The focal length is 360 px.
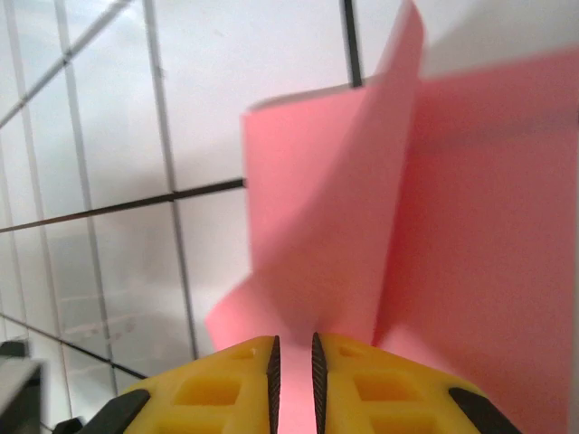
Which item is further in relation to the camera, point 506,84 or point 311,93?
point 311,93

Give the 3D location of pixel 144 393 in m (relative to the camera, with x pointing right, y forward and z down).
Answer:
(-0.025, 0.062, 0.030)

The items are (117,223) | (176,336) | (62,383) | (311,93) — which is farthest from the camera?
(62,383)

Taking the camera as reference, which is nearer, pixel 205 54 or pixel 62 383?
pixel 205 54

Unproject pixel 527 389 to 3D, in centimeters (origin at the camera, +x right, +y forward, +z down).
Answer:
(5.5, 8.2, 3.9)

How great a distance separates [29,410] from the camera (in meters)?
0.115

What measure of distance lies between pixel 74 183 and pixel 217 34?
0.166m

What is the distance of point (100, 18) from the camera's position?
193 millimetres

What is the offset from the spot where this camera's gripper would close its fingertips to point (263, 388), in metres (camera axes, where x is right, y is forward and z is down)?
(-0.007, -0.030, -0.005)

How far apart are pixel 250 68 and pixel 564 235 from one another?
0.347 ft

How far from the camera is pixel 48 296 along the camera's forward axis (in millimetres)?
305

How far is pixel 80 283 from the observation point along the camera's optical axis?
253mm

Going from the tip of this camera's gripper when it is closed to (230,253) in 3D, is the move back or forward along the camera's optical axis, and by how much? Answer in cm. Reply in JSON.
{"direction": "forward", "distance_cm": 5.2}

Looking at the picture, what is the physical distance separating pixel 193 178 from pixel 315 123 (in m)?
0.079

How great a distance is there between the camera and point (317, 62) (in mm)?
109

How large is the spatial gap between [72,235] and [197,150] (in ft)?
0.524

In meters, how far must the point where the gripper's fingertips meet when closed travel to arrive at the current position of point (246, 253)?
0.054

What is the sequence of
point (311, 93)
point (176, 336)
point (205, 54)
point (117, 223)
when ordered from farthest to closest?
point (117, 223) → point (176, 336) → point (205, 54) → point (311, 93)

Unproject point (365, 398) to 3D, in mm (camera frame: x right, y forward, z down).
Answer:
(15, 71, 36)

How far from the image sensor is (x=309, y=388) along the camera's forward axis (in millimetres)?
104

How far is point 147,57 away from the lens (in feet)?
0.552

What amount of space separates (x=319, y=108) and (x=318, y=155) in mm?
12

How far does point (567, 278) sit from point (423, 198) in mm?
35

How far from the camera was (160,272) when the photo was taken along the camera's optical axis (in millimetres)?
181

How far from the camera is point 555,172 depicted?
0.245 ft

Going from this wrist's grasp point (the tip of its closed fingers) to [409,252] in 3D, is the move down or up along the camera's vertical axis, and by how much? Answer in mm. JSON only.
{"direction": "up", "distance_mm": 26}
